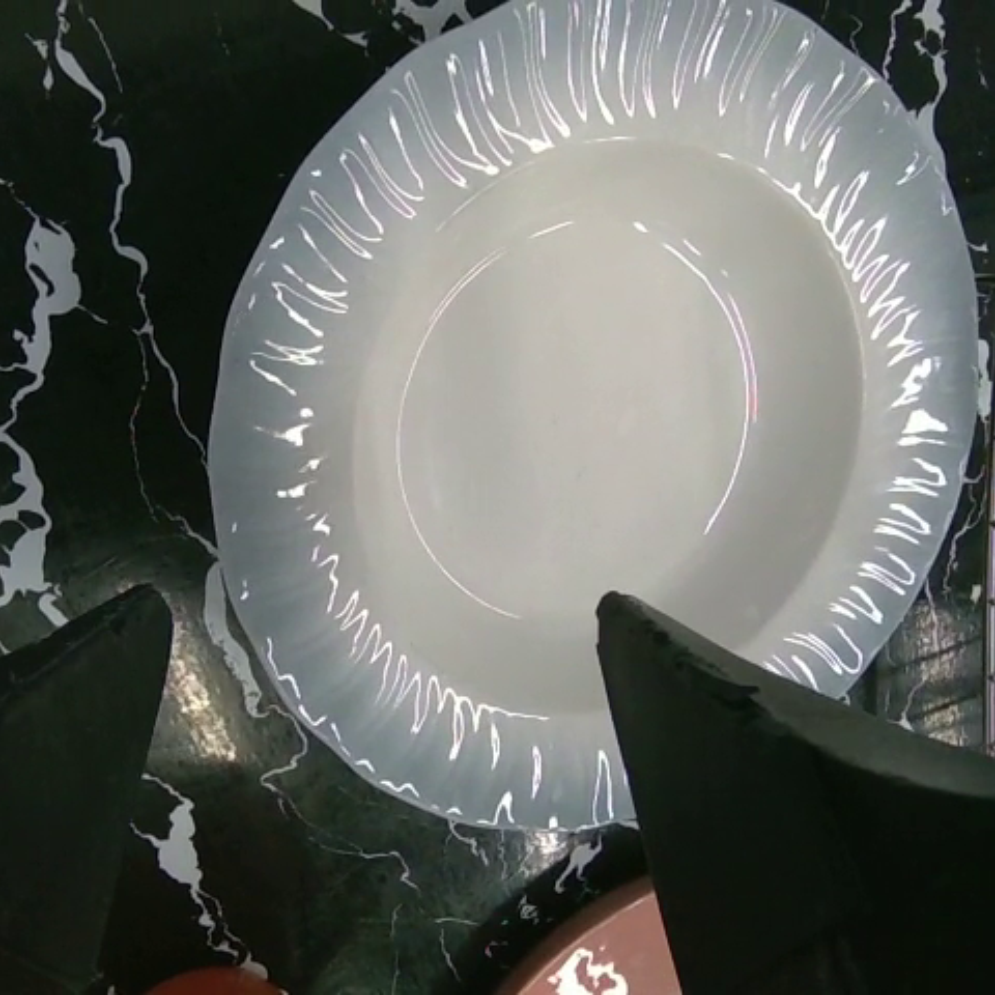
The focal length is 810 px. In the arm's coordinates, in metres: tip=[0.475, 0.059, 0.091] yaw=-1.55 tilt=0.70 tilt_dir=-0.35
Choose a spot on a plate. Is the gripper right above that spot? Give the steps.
Plate: at (604, 311)
Spot straight below the gripper: (339, 553)
Offset right in the picture ≈ 0.076 m
Offset up in the picture ≈ 0.055 m
Picture right, in the arm's axes = (cos(yaw), sin(yaw)) = (cos(-1.55), sin(-1.55)) = (0.021, -1.000)
Picture up, in the arm's axes = (-sin(yaw), cos(yaw)) = (1.000, 0.021)
Move = offset right * picture right + offset up * picture up = 0.076 * (0.021, -1.000) + 0.055 * (1.000, 0.021) = (0.057, -0.075) m
Target = tip + move = (0.475, 0.059) + (0.057, -0.075) = (0.532, -0.016) m
Length of the move = sqrt(0.057^2 + (-0.075)^2) = 0.094 m
Lined up (within 0.02 m)? 0.094 >= 0.02, so no
